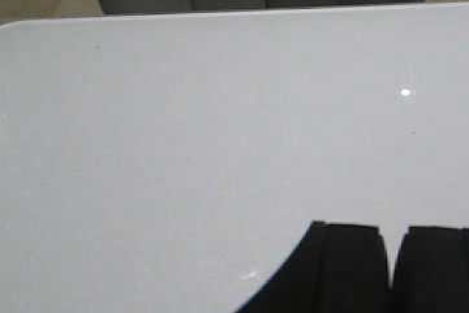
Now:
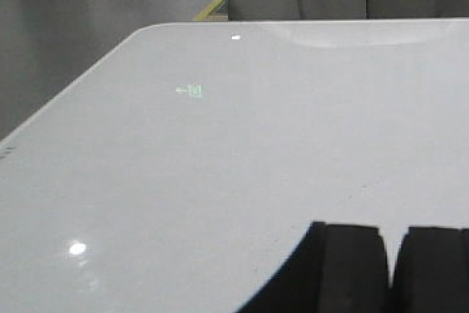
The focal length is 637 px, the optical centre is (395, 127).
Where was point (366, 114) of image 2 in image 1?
[251, 196]
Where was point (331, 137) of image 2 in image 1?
[209, 245]
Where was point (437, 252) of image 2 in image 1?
on the gripper
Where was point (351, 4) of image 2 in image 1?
out of view
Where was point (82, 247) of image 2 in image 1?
out of view
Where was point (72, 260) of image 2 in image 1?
out of view
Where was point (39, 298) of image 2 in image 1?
out of view
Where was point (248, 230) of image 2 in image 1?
out of view
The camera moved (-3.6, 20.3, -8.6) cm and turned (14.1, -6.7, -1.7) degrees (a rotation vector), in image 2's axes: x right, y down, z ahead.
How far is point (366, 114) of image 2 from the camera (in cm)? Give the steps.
In image 1: (251, 196)
Lens distortion: small
Corrected for the turn = (251, 196) rotated by (-14.1, 6.7, 1.7) degrees = (317, 356)
Parallax in y = 356 - 114 = 242 px
Pixels from centre = 356 - 127 = 229 px
Depth = (focal length · move down - pixels from centre · move ahead) / parallax = (637 · 20.3 - 229 · (-8.6)) / 242 = (12931.1 - (-1969.4)) / 242 = 14900.5 / 242 = 61.6 cm
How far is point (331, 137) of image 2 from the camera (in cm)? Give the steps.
In image 1: (209, 245)
Lens distortion: small
Corrected for the turn = (209, 245) rotated by (-14.1, 6.7, 1.7) degrees = (271, 408)
Parallax in y = 408 - 137 = 271 px
Pixels from centre = 408 - 127 = 281 px
Depth = (focal length · move down - pixels from centre · move ahead) / parallax = (637 · 20.3 - 281 · (-8.6)) / 271 = (12931.1 - (-2416.6)) / 271 = 15347.7 / 271 = 56.6 cm
